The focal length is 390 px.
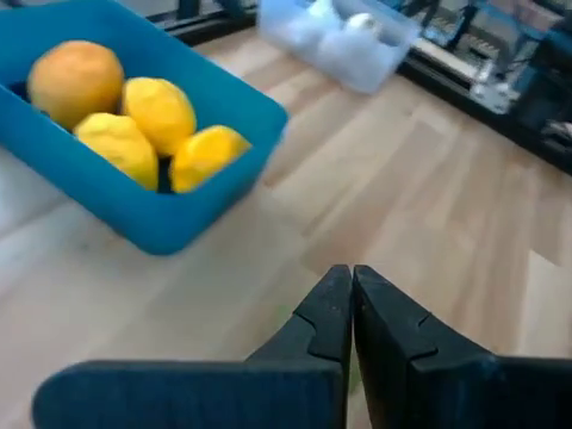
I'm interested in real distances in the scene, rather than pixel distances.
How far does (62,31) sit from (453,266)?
0.35 m

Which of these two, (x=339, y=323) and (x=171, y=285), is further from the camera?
(x=171, y=285)

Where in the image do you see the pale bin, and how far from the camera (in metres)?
[335,35], 0.448 metres

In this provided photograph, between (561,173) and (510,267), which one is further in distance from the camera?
(561,173)

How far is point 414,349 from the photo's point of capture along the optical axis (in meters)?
0.06

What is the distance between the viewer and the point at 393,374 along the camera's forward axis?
0.07m

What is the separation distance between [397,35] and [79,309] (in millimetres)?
486

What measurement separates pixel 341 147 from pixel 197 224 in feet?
0.62

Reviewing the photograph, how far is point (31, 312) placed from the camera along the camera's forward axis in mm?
211

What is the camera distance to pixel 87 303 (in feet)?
0.72

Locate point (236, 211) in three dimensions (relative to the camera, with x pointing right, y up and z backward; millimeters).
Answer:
(-36, 2, -292)

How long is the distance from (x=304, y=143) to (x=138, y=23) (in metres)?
0.17

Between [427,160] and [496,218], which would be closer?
[496,218]

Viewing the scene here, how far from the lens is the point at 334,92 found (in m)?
0.45

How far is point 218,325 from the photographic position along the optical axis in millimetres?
231

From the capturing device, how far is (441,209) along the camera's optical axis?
0.36m

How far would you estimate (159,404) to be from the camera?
0.120 feet

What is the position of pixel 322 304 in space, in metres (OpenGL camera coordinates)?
(0.008, -0.018, -0.078)
